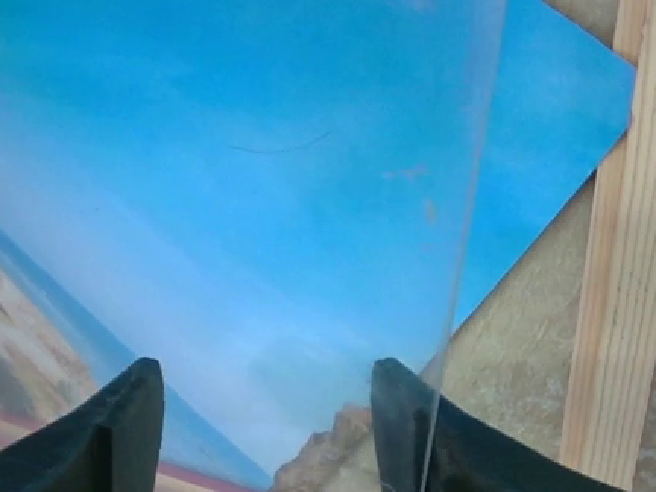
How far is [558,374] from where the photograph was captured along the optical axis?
0.683ft

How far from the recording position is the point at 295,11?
0.212 metres

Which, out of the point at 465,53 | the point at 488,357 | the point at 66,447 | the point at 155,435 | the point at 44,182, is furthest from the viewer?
the point at 44,182

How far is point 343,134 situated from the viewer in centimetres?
21.5

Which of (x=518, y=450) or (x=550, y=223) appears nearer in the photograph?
(x=518, y=450)

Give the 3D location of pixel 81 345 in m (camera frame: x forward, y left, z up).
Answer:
(0.292, 0.114, -0.046)

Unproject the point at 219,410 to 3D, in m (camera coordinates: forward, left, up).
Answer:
(0.266, 0.045, -0.068)

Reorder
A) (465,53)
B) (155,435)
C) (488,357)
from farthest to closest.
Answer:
(488,357) > (465,53) > (155,435)

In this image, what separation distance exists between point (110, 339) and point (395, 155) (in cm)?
15.5

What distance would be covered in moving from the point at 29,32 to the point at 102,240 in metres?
0.086

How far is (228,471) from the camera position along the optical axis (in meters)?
0.271

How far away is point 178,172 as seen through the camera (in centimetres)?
24.6

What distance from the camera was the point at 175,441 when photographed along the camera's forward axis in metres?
0.279

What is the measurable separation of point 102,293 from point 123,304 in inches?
0.48

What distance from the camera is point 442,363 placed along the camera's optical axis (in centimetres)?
22.3

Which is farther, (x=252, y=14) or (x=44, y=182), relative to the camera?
(x=44, y=182)

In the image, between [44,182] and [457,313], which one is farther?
[44,182]

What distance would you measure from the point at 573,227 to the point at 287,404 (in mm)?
121

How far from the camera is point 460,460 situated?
87mm

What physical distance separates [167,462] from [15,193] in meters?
0.138

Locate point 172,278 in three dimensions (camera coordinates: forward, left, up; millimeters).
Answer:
(261, 63, -13)

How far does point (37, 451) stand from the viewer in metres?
0.086

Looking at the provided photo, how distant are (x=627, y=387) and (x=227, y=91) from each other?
15.9 centimetres
